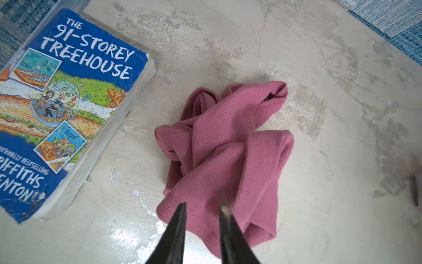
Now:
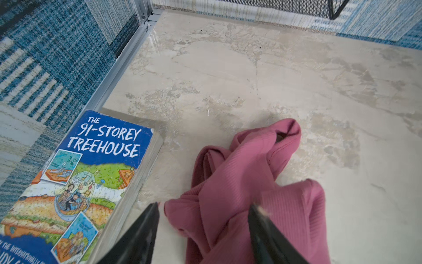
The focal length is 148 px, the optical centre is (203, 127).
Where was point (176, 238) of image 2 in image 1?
[158, 161]
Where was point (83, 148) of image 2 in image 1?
[62, 55]
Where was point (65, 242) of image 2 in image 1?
[50, 145]
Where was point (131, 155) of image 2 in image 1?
[122, 76]
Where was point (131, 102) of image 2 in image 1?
[121, 17]
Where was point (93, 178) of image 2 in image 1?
[77, 91]
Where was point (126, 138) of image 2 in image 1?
[116, 56]
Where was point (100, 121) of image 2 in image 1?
[83, 27]
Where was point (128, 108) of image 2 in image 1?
[117, 23]
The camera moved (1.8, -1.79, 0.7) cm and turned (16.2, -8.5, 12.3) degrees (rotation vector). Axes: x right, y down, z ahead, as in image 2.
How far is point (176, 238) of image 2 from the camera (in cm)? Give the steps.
In image 1: (158, 161)
Lens distortion: small, but non-square pixels can throw off triangulation
Depth ~ 18.1 cm
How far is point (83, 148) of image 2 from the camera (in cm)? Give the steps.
In image 1: (62, 55)
Lens distortion: small, but non-square pixels can throw off triangulation
Depth ~ 20.3 cm
